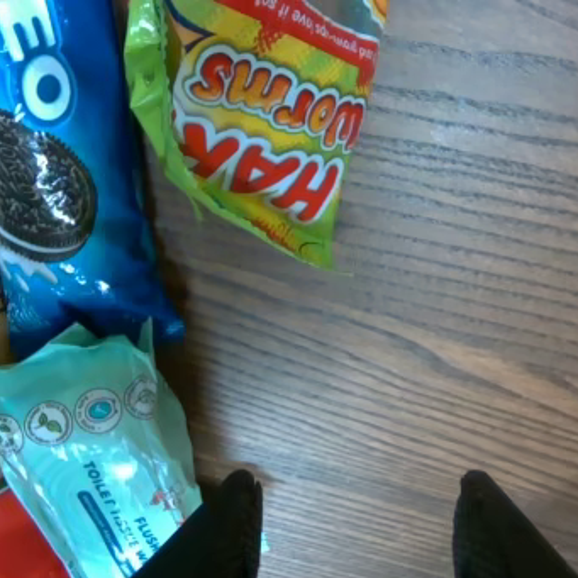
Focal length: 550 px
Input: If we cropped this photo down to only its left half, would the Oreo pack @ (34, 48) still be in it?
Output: Yes
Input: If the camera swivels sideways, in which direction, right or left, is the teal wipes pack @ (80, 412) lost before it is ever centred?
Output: Right
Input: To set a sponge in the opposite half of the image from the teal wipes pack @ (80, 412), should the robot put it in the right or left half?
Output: Right
